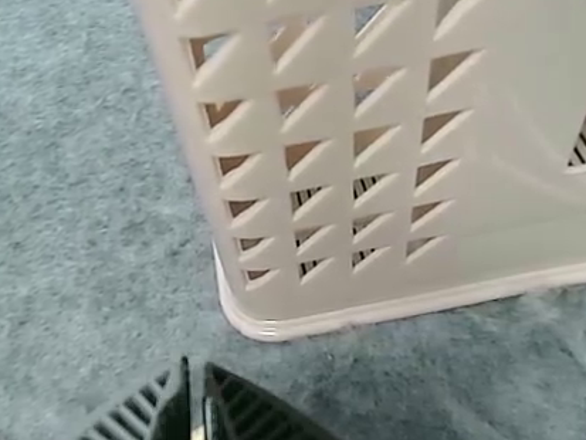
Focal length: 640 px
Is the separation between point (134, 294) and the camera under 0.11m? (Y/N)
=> N
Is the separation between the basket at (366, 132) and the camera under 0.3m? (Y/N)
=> Y
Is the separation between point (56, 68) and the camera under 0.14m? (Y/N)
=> N
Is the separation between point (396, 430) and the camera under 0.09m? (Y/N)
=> N
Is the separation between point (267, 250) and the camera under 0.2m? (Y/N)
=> Y
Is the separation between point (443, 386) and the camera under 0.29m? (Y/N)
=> Y
